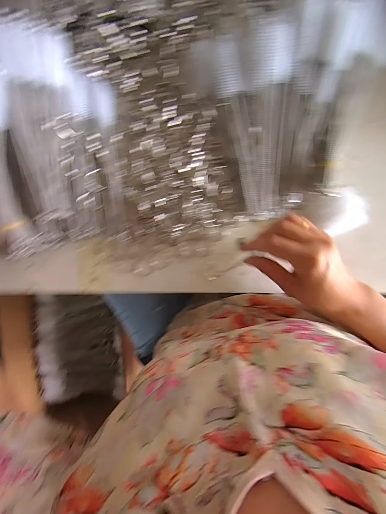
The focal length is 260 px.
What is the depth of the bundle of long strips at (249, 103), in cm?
29.3
